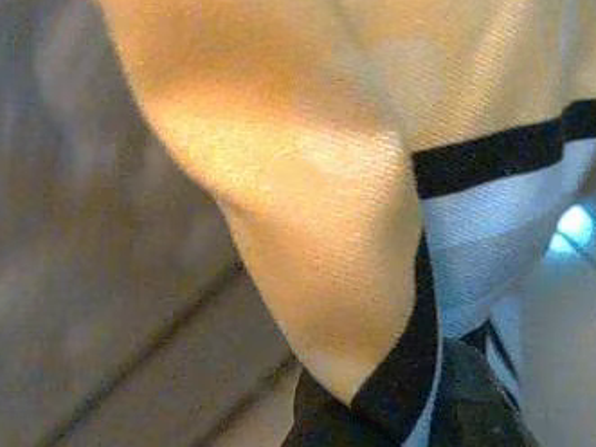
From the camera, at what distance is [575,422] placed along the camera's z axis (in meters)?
0.62

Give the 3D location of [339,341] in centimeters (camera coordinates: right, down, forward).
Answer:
(0.4, 1.1, 6.5)

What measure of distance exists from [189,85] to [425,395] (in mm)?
35

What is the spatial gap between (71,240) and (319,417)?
197 mm

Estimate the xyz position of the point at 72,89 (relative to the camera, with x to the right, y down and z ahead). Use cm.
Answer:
(-6.0, -3.5, 20.3)

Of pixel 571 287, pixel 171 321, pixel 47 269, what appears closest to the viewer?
pixel 47 269

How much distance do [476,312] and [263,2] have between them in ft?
0.14

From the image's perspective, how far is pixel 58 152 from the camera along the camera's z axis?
0.712 feet

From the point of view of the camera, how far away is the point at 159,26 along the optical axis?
6.5 cm

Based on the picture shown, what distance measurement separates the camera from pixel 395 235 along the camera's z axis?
0.205 feet

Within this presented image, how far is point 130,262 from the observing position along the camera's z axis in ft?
0.94

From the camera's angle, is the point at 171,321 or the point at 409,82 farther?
the point at 171,321

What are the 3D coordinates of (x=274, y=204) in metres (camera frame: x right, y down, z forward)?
(-0.002, -0.001, 0.062)

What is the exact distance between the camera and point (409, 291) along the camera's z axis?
2.54 inches

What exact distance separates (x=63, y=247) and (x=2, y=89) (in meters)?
0.08

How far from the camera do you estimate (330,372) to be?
6.7cm

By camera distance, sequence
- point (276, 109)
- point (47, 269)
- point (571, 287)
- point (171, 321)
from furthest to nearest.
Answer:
point (571, 287), point (171, 321), point (47, 269), point (276, 109)

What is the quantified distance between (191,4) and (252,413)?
598 millimetres

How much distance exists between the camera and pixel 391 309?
0.06 metres

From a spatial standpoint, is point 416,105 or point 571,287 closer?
point 416,105

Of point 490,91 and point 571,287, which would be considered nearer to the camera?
point 490,91

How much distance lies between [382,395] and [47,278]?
0.22 metres

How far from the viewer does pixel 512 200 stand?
0.280 ft
